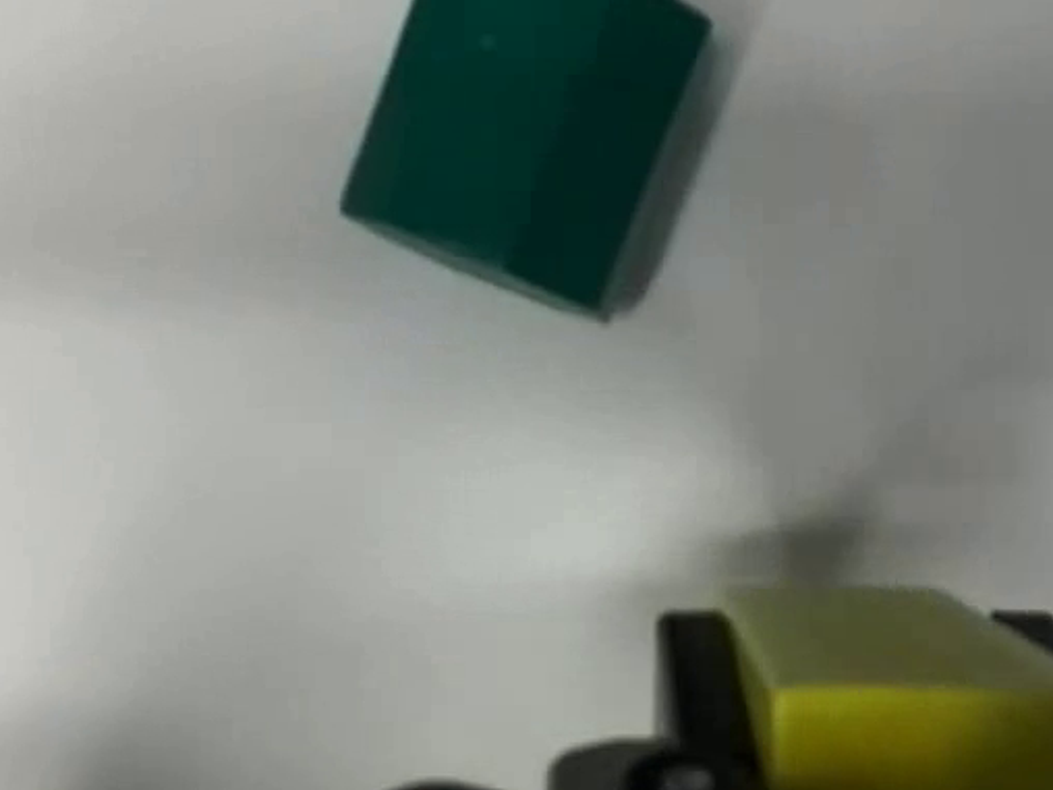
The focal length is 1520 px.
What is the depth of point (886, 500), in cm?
21.9
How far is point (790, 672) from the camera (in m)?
0.141
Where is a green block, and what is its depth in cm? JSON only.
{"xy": [525, 102], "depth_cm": 19.0}
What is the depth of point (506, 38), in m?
0.190
